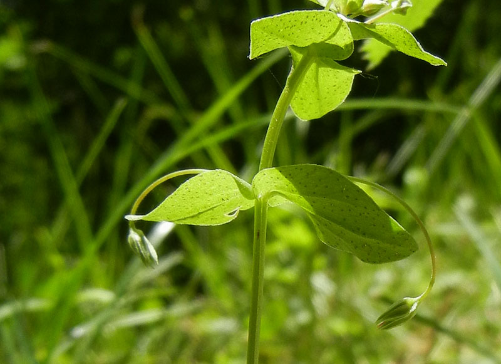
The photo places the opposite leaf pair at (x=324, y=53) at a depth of 92 millimetres.
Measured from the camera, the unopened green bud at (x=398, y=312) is 93 millimetres away.
